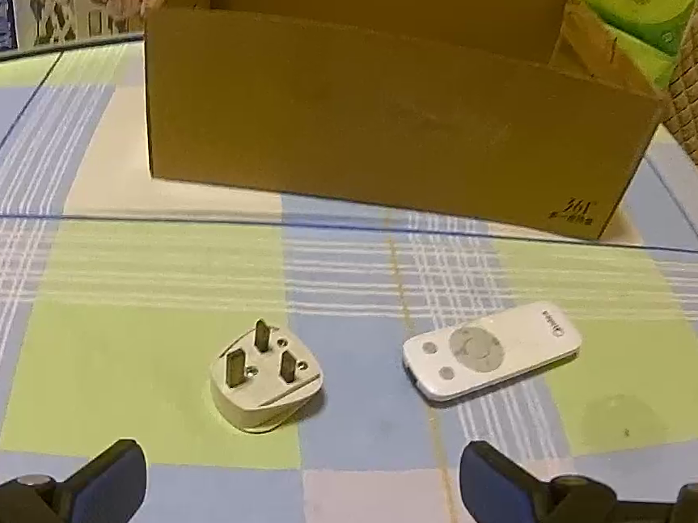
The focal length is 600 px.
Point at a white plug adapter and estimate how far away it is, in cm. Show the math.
Pixel: (268, 385)
Edge pixels: (220, 414), (303, 345)
Span in pixels = √((303 - 220)² + (414 - 345)²) = 108 px
True span ≈ 5.3 cm
Distance = focal length · true span / span in pixels = 600 · 5.3 / 108 = 29.4 cm
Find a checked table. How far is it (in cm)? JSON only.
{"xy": [61, 373], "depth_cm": 28.8}
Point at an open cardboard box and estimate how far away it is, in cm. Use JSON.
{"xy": [401, 115], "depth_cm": 34.9}
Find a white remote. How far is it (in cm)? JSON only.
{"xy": [492, 355], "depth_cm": 31.3}
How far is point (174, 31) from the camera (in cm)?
31.4
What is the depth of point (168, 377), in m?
0.30
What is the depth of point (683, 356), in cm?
34.8
